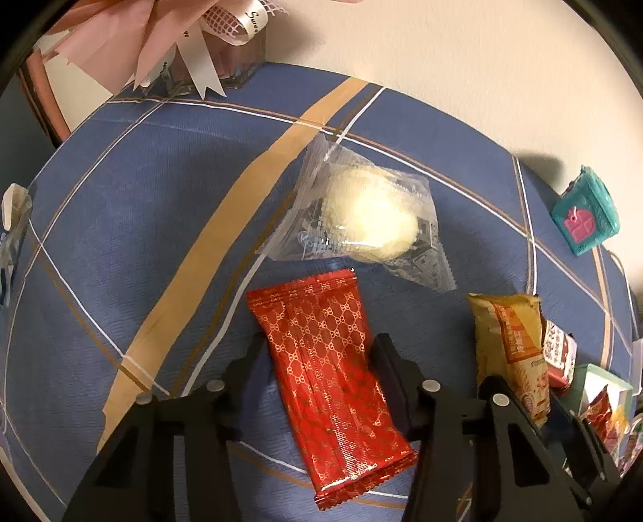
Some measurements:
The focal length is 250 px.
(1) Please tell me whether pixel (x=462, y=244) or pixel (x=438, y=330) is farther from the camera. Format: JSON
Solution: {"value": "pixel (x=462, y=244)"}
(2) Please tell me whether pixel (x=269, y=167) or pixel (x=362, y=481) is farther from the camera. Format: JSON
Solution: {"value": "pixel (x=269, y=167)"}
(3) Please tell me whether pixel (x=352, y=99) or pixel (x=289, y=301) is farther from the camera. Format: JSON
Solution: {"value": "pixel (x=352, y=99)"}
